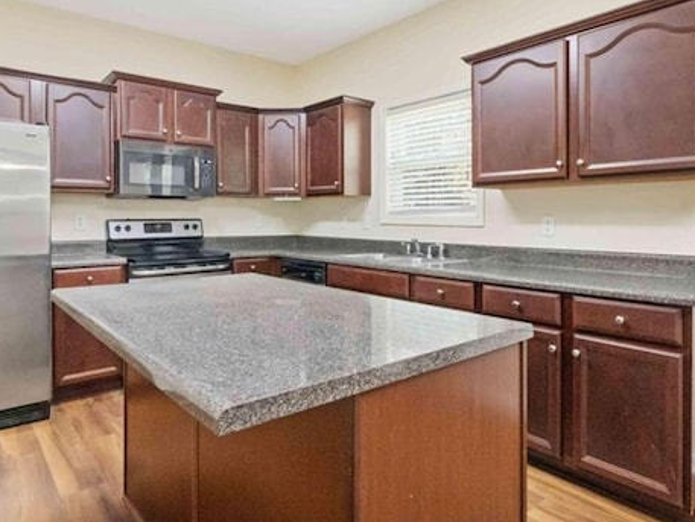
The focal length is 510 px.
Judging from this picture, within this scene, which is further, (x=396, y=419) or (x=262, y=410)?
(x=396, y=419)

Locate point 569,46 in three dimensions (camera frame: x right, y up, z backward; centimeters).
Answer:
(109, 106, -248)

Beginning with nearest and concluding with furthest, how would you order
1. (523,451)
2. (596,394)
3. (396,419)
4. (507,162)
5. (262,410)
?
(262,410) → (396,419) → (523,451) → (596,394) → (507,162)

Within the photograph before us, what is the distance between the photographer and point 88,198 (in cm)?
390

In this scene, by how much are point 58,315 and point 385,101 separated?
2871mm

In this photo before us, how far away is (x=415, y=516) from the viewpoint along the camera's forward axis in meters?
1.14

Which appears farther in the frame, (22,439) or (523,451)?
(22,439)

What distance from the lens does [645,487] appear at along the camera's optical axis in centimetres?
208

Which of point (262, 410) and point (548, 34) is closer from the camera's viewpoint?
point (262, 410)

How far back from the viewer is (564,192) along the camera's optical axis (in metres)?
2.95

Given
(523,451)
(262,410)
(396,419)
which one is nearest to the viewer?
(262,410)

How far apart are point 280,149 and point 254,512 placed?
3648 millimetres

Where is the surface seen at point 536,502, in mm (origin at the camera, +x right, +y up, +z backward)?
(799, -1023, -2227)

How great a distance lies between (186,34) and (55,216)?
186 cm

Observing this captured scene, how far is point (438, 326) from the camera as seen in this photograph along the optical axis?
1.38 metres

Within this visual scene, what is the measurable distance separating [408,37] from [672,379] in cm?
301

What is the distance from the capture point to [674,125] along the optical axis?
218 cm

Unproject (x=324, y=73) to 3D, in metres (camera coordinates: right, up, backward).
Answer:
(-0.22, 1.79, -4.78)

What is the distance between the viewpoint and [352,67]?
4.46 metres

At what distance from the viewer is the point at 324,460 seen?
1.07 meters

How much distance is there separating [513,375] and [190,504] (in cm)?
103

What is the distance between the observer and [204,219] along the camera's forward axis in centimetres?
457

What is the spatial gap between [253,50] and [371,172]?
168 cm
